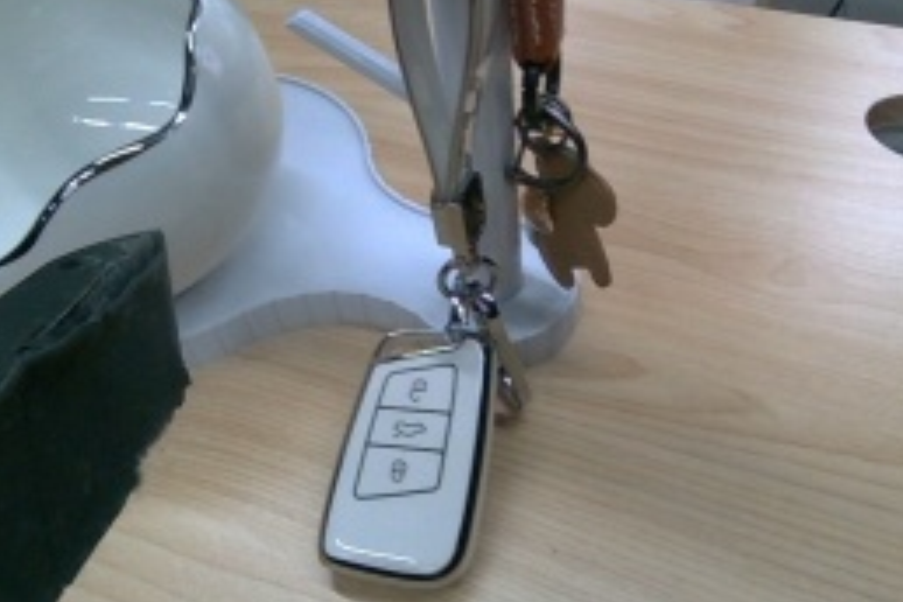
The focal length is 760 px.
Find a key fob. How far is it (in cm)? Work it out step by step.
Position in the image: (411, 470)
Endpoints: (389, 579), (434, 334)
Apparent size = √((434 − 389)² + (579 − 334)²) = 249 px
True size ≈ 6.5 cm
Distance = focal length × true size / apparent size = 760 × 6.5 / 249 = 19.8 cm
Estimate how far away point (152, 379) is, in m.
0.080
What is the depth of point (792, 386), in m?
0.234
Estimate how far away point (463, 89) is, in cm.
17.3
